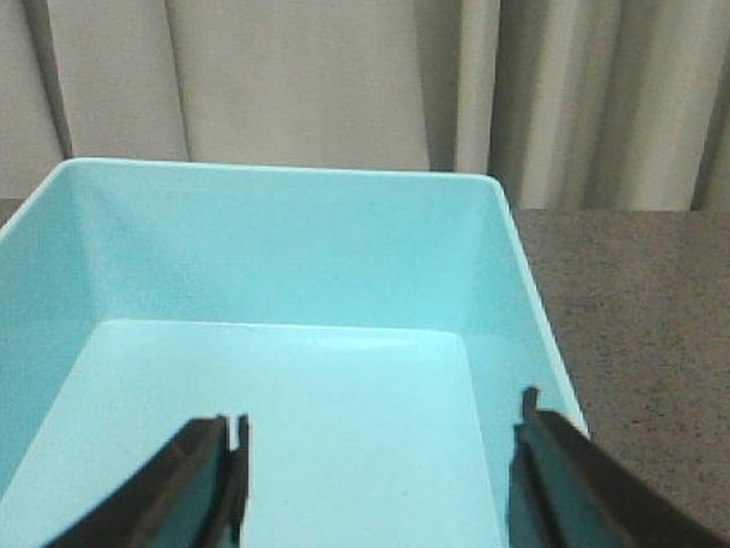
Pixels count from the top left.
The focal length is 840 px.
How much further away from here is the spot at [127, 333] than the spot at [578, 440]?
(A) 213 millimetres (B) 386 millimetres
B
How far off is the spot at [108, 146] from whoever took this picture?
(A) 627 millimetres (B) 1357 millimetres (C) 2938 millimetres
A
What is the distance between the camera and the spot at [444, 216]?
(A) 878 millimetres (B) 1652 millimetres (C) 467 millimetres (D) 3108 millimetres
C
Okay, the spot at [598, 26] versus the spot at [60, 338]: which one's closer to the camera?
(A) the spot at [60, 338] (B) the spot at [598, 26]
A
At what distance from the camera does the spot at [449, 464] appear?
(A) 195 millimetres (B) 402 millimetres (C) 94 millimetres (D) 46 millimetres
B
Please determine how far apart the spot at [449, 464] and the spot at [598, 26] are.
(A) 387 millimetres (B) 585 millimetres
A
